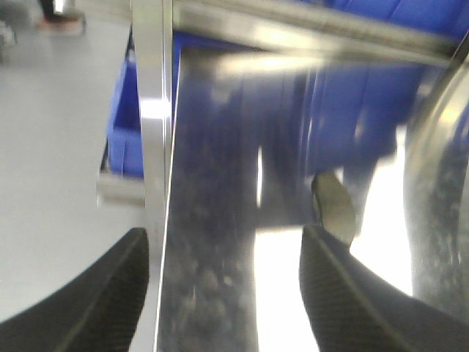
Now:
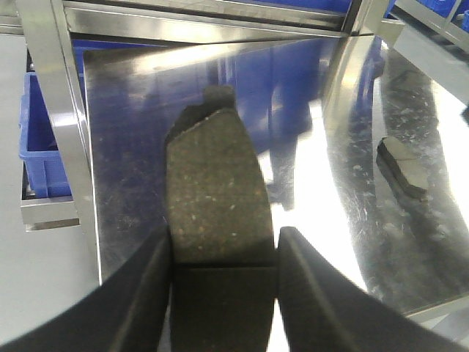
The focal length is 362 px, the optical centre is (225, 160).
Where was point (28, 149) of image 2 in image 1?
[114, 126]
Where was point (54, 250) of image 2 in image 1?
[116, 224]
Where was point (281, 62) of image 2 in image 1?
[374, 84]
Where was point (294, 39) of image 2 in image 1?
[393, 61]
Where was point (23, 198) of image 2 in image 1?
[101, 171]
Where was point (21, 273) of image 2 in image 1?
[84, 239]
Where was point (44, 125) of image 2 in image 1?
[131, 108]
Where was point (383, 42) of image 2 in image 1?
out of view
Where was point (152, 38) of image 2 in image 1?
[249, 42]
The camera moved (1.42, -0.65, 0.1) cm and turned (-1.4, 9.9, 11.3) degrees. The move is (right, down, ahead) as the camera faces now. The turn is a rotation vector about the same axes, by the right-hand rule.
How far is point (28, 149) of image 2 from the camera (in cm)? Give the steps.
In image 1: (114, 126)
Lens distortion: small
Without the rotation = (114, 126) rotated by (1.4, -9.9, -11.3) degrees = (35, 145)
Shift in x = 35 − 28 = 7 px, too small to triangulate
Estimated depth ≈ 89.6 cm
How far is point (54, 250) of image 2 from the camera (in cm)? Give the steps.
In image 1: (116, 224)
Lens distortion: small
Without the rotation = (116, 224) rotated by (1.4, -9.9, -11.3) degrees = (60, 247)
Shift in x = 60 − 54 = 6 px, too small to triangulate
Estimated depth ≈ 111.9 cm
